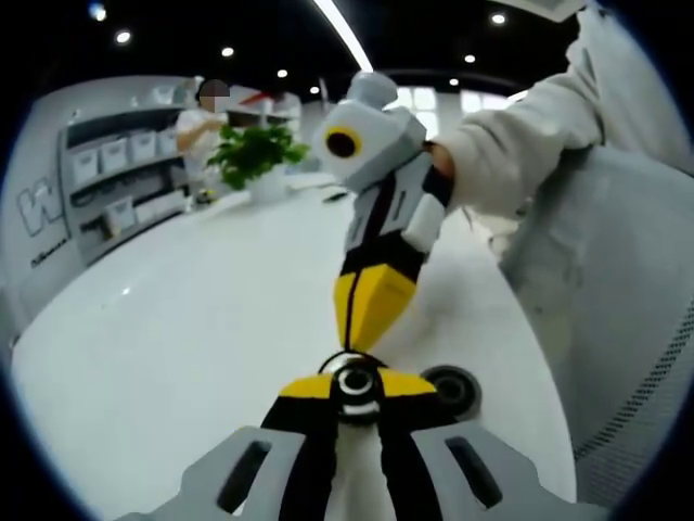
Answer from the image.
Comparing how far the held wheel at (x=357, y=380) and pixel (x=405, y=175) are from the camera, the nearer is the held wheel at (x=357, y=380).
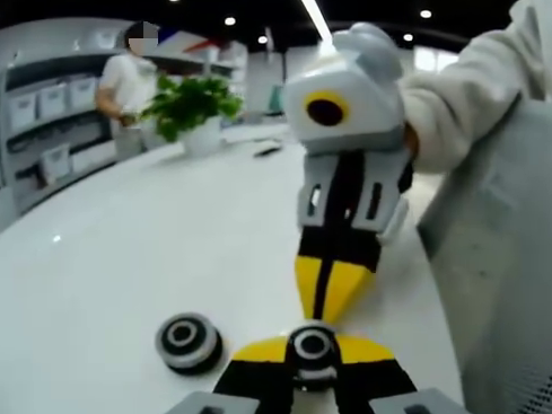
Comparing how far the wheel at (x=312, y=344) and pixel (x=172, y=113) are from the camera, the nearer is the wheel at (x=312, y=344).
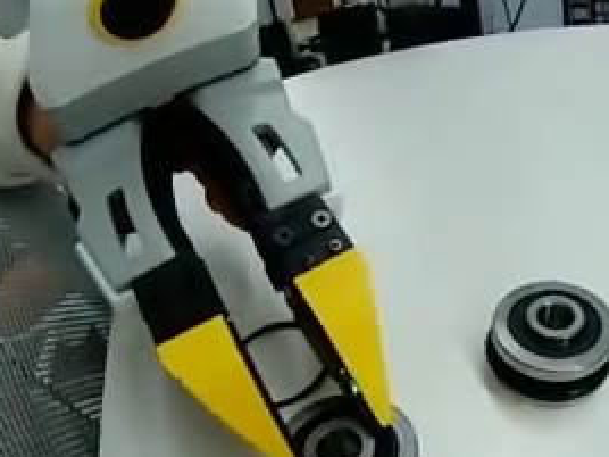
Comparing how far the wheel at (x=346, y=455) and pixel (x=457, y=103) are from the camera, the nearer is the wheel at (x=346, y=455).
